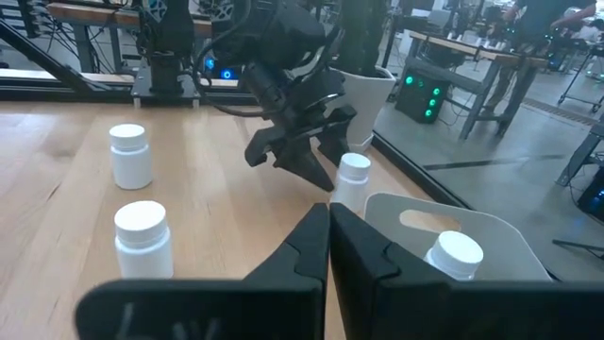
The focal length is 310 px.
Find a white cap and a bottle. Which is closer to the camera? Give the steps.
White cap: pixel (355, 163), depth ≈ 36.7 cm
Bottle: pixel (143, 239), depth ≈ 22.9 cm
Compare the depths: 22.9 < 36.7
Closer to the camera: bottle
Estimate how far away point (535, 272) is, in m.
0.235
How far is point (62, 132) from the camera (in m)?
0.460
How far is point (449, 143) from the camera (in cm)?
314.4
